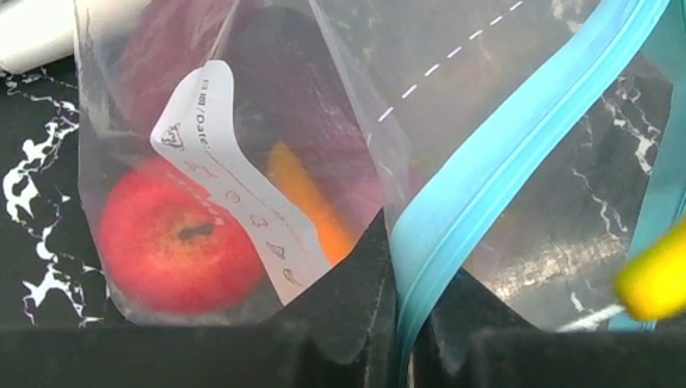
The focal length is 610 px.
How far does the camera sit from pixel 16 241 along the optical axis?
331 millimetres

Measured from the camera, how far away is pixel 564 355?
0.104 ft

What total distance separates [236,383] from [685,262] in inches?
4.22

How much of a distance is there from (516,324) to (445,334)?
0.036 ft

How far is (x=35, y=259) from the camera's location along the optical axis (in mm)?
331

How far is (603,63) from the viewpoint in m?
0.064

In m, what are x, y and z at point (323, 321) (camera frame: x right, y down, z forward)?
(-0.002, 0.017, 0.082)

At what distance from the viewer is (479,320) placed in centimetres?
8.1

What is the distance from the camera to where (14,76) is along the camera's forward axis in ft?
1.095

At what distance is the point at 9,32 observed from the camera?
0.991 ft

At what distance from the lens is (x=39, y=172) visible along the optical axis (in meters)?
0.333

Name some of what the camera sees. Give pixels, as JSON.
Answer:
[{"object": "clear zip-top bag", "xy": [420, 6]}, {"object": "red apple", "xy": [176, 238]}, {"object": "white label", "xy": [230, 172]}, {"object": "light-blue zipper strip", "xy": [560, 76]}]

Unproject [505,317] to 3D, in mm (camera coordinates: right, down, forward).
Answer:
(22, 17, 82)

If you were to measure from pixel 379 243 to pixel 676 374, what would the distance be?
0.088 metres
